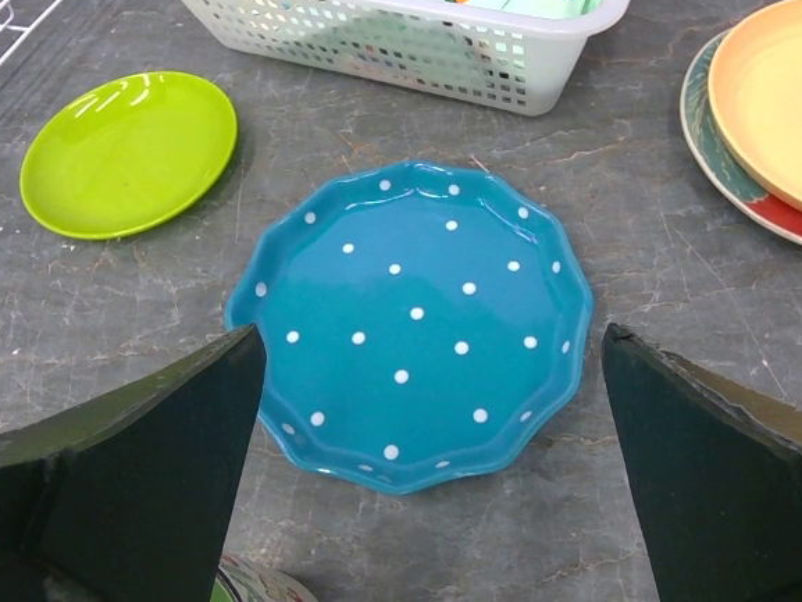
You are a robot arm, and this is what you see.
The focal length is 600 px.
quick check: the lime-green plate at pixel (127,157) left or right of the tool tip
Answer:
left
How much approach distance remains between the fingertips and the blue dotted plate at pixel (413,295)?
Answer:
12.4 centimetres
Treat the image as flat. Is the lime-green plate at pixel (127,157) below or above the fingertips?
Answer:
above
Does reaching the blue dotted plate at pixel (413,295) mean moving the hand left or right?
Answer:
left
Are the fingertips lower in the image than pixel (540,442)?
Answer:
no
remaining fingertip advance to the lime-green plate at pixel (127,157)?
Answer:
24.8 centimetres
